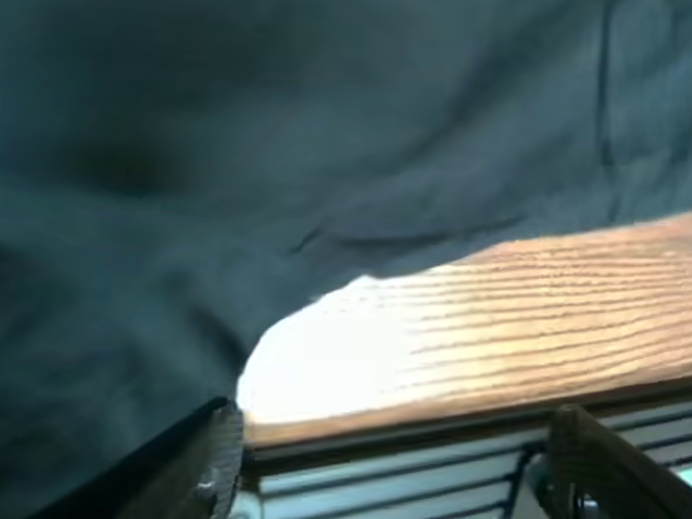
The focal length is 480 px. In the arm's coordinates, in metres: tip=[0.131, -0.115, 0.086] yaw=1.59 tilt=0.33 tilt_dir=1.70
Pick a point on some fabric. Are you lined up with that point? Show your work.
Fabric: pixel (214, 147)
Where the gripper would land: (310, 239)
Gap right in the picture ≈ -0.029 m
Gap up in the picture ≈ 0.036 m
Picture right, in the arm's axes = (cos(yaw), sin(yaw)) = (cos(1.59), sin(1.59)) = (-0.019, 1.000)
Picture up, in the arm's axes = (-sin(yaw), cos(yaw)) = (-1.000, -0.019)
Move = gap right × picture right + gap up × picture up = -0.029 × (-0.019, 1.000) + 0.036 × (-1.000, -0.019) = (-0.035, -0.030) m
New position = tip + move = (0.131, -0.115) + (-0.035, -0.030) = (0.096, -0.145) m
Distance to move = √((-0.035)² + (-0.030)²) = 0.046 m
Lined up (within 0.02 m)? 0.046 ≥ 0.02, so no
